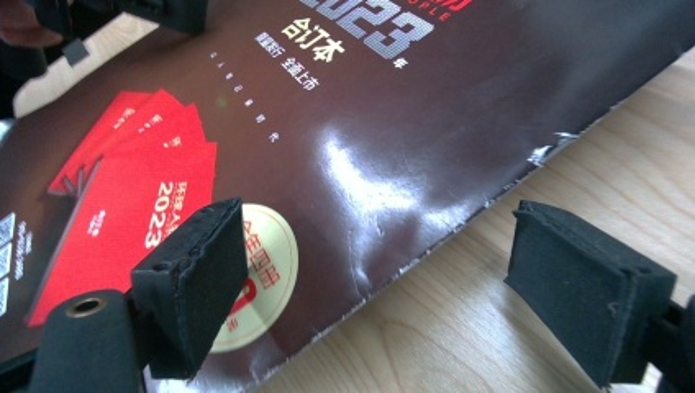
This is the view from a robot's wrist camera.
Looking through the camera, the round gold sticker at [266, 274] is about 9 cm away.
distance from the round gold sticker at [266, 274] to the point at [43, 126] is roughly 19 cm
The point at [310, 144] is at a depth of 13 cm.
